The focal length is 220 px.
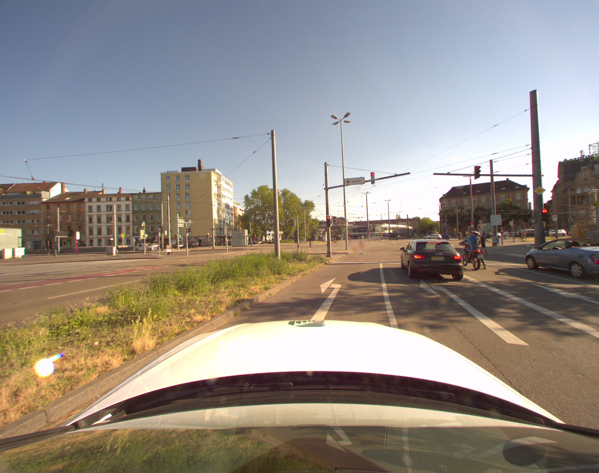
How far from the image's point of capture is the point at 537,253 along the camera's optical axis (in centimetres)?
995

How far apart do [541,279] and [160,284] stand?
40.5 feet

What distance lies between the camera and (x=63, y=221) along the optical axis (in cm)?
6820

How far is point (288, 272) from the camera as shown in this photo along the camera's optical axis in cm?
906

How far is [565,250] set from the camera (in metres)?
8.50

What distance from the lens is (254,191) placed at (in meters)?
76.5

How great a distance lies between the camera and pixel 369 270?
10.2 m

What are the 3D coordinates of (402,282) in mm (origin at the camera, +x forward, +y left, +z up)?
(7482, -3302, -1544)

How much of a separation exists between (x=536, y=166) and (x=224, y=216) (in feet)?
239

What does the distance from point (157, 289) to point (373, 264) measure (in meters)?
10.1

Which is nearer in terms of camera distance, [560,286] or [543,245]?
[560,286]

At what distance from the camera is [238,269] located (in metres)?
8.00

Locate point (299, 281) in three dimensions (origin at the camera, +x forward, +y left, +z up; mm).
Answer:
(7873, 145, -1597)

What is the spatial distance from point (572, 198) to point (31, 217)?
547 ft

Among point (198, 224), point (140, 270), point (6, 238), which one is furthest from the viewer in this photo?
point (198, 224)

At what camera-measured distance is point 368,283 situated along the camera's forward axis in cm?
725

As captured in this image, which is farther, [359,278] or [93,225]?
[93,225]

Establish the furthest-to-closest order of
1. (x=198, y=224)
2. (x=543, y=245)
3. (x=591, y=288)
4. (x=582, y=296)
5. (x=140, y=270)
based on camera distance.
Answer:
(x=198, y=224) → (x=140, y=270) → (x=543, y=245) → (x=591, y=288) → (x=582, y=296)

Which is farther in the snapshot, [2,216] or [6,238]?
[2,216]

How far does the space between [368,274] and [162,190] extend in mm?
75900

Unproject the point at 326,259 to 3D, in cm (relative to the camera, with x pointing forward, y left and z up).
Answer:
(1414, -143, -148)

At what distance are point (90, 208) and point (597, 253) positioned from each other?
98.9 metres

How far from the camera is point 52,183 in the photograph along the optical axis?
73.0m
